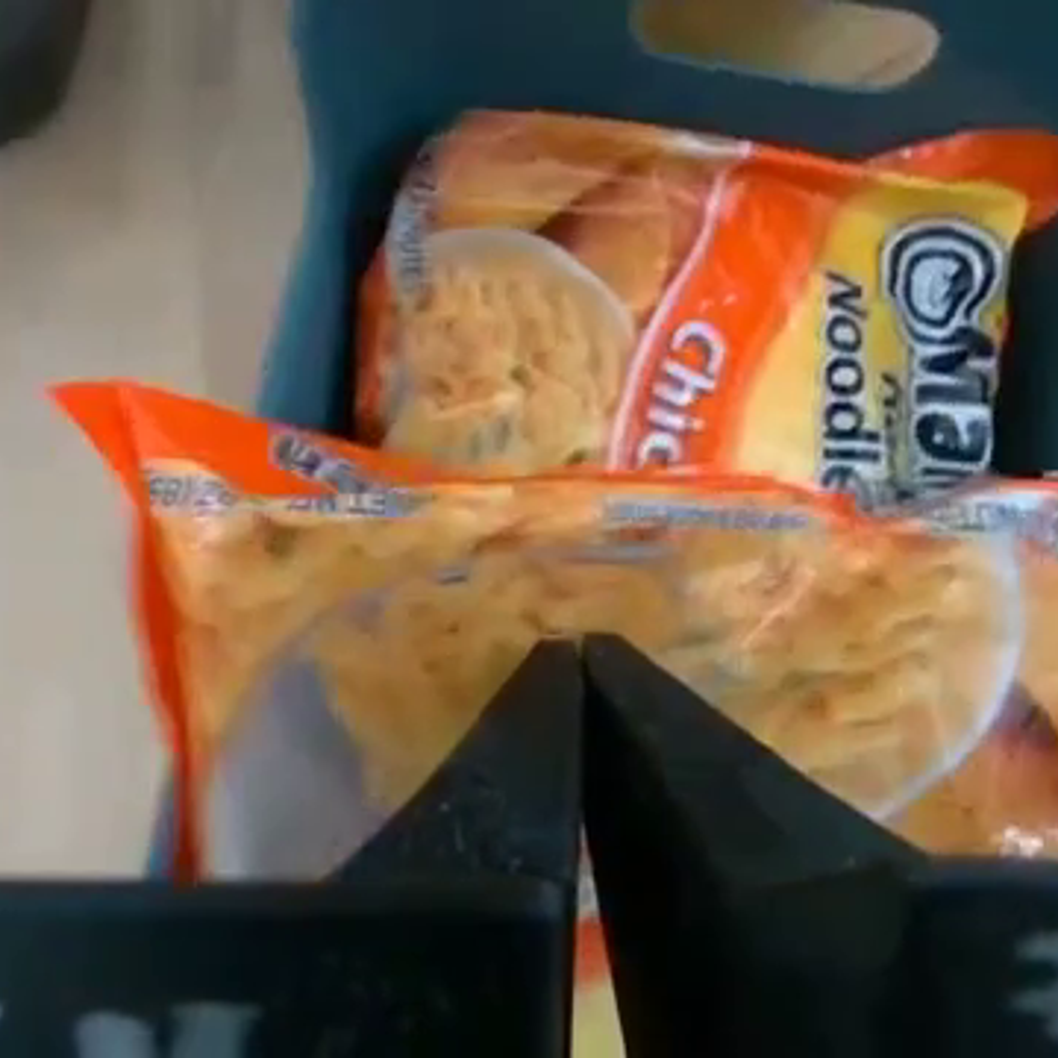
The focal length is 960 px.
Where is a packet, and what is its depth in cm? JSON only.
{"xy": [665, 298], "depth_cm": 15.5}
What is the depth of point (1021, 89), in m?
0.154
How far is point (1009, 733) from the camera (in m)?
0.119
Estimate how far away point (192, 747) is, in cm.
11.7
